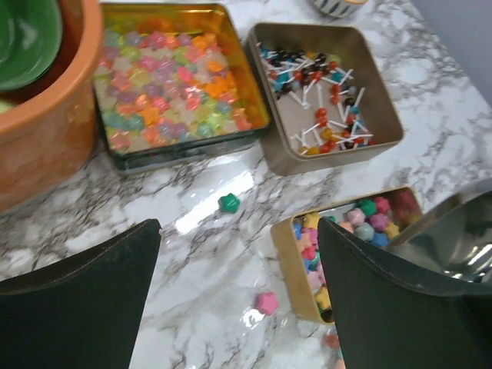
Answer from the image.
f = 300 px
Operator: Where would the bright candies near column 361, row 219 land, bottom or top, once the image is given a quarter-turn counterclockwise?
Robot: top
Operator: Between the claim that the bright candies near column 361, row 219 is further left than the pastel candies near column 173, row 88 and the claim that the pastel candies near column 173, row 88 is further left than the bright candies near column 361, row 219, which is mistaken, the first claim or the second claim?
Robot: the first claim
Operator: For a loop over y counting up from 0 in top-left-origin pixel coordinates, which is reached first, the bright candies near column 361, row 219 or the pastel candies near column 173, row 88?
Robot: the pastel candies
